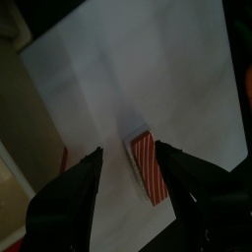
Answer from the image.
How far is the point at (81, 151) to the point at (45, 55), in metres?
about 0.094 m
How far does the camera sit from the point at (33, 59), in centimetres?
about 16.5 cm
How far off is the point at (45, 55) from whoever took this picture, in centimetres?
about 16.7 cm
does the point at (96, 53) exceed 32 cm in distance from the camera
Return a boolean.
false
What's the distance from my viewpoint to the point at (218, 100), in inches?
about 9.0 in
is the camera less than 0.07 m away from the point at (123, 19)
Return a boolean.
false
